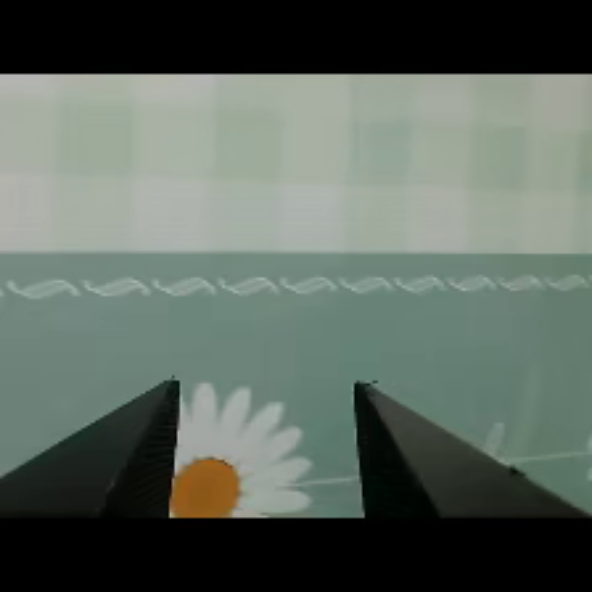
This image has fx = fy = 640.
Prompt: Is point (461, 392) set back farther from the camera than point (122, 384)?
Response: yes

Prompt: Please compare point (564, 302) and point (418, 432) and say which is nearer to the camera.
Response: point (418, 432)

Prompt: Find the depth of point (334, 178). Report lengths in centimeters.
Response: 35.6

Prompt: What distance separates point (236, 487) from the camera in centimeters?
Response: 34.3

Prompt: what's the real distance point (461, 392) to point (122, 384)
Report lengths in centimeters.
Response: 20.0

Prompt: Find the depth of point (255, 469). Report lengths in centimeters.
Response: 34.6

